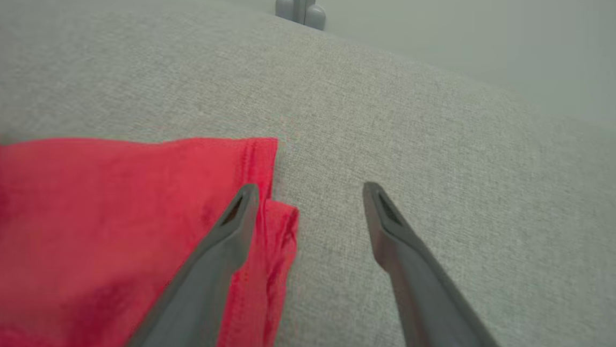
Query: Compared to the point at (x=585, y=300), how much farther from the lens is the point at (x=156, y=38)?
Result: 2.3 inches
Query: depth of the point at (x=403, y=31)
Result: 19.1 inches
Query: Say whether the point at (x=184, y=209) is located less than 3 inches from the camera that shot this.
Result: No
